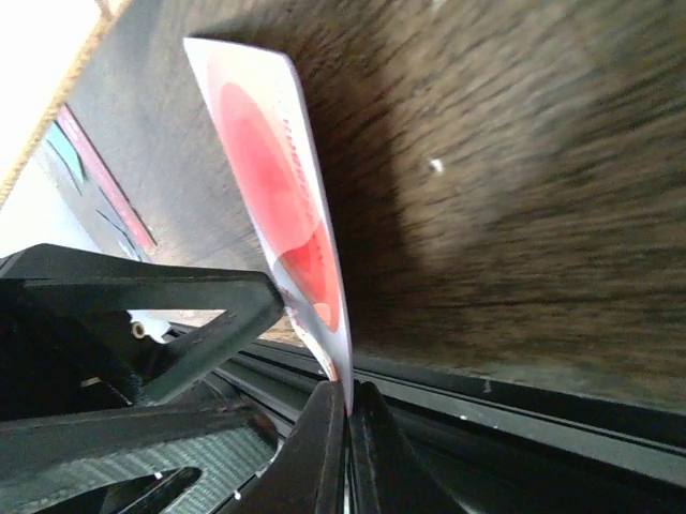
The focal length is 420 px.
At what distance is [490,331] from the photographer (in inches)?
2.51

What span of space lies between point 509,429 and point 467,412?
13 millimetres

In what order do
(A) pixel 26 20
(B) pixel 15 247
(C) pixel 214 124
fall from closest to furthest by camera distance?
(A) pixel 26 20
(C) pixel 214 124
(B) pixel 15 247

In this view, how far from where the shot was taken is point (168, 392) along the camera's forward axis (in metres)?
0.142

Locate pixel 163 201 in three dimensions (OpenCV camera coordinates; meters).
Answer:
(-0.071, -0.022, 0.168)

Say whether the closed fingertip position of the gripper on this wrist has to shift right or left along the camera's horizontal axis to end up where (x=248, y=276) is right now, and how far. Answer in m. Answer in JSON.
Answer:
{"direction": "left", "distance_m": 0.028}

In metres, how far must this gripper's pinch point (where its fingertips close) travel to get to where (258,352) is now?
0.182

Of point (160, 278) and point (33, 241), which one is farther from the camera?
point (33, 241)

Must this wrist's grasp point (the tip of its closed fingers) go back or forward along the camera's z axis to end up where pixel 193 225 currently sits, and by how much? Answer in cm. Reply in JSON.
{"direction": "forward", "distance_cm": 5.8}

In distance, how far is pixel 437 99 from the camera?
1.88 inches

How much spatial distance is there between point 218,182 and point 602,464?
11.2 cm

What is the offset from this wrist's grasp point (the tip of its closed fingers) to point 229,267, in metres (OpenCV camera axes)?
(-0.041, -0.031, 0.055)

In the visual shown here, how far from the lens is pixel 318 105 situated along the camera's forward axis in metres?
0.064

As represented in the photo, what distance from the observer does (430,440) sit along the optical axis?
127 millimetres

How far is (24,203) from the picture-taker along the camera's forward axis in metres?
0.590

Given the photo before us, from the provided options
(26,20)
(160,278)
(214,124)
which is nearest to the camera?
(26,20)

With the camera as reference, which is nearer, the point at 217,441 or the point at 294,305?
the point at 217,441

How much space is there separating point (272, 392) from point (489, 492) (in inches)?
5.67

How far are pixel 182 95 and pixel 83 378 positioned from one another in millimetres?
100

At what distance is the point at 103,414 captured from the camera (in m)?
0.081

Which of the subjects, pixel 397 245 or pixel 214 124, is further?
pixel 214 124

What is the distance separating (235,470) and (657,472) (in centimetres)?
8.2

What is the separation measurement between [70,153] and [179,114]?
22.5 cm

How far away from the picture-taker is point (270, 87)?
0.065m

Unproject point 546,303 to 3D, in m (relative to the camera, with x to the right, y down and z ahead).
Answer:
(0.026, 0.006, 0.053)

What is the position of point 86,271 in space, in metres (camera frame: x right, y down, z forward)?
(-0.072, 0.004, 0.117)

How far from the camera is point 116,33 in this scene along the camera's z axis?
10.7 centimetres
